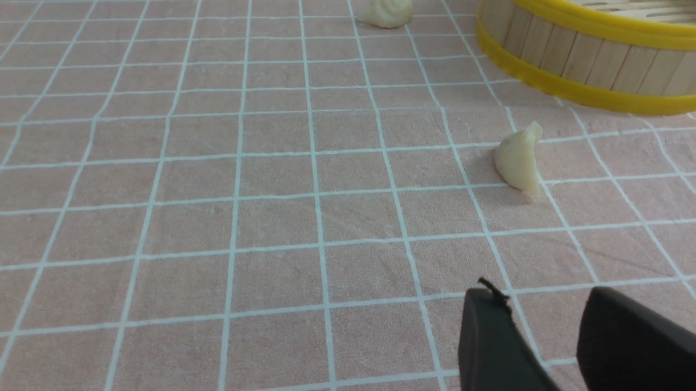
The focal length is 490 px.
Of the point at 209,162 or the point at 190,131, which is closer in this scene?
the point at 209,162

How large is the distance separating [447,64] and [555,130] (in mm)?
111

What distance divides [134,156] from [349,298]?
0.577ft

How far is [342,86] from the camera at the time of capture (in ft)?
1.271

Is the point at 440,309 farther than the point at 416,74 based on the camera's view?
No

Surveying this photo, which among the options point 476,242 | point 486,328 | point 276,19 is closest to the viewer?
point 486,328

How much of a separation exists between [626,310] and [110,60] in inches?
16.48

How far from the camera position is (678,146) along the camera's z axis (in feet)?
1.134

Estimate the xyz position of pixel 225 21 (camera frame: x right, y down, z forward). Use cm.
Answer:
(-11.6, -16.6, 45.5)

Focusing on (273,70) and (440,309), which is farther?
(273,70)

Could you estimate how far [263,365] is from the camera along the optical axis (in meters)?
0.224

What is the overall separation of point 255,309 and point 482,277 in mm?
118

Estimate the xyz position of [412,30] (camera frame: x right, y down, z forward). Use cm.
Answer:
(5.7, -16.0, 45.7)

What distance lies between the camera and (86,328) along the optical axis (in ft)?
0.769

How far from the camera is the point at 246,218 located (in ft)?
0.940

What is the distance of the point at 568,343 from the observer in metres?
0.237

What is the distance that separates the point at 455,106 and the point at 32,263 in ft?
0.954

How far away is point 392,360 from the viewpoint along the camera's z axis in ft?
0.747

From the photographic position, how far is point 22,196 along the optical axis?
11.53 inches

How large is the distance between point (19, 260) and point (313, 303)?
0.158 meters

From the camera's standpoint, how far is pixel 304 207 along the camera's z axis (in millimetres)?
294

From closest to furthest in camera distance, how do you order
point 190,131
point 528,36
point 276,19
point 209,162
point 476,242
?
point 476,242 → point 209,162 → point 190,131 → point 528,36 → point 276,19

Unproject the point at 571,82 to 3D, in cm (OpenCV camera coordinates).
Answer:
(16.7, -9.0, 37.4)
